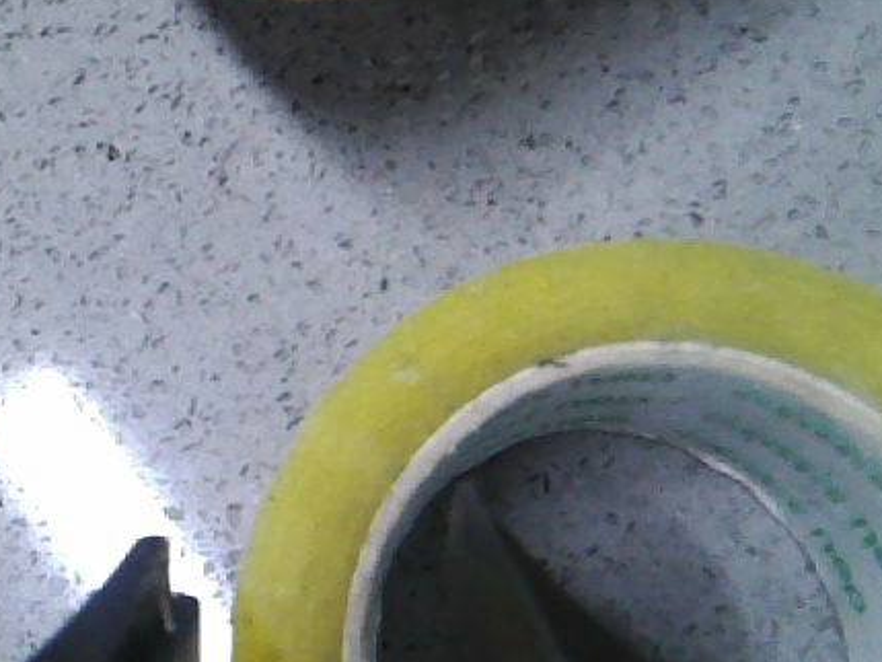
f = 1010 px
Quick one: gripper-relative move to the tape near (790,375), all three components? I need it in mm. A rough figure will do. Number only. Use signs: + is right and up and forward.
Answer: [61, 19, 24]
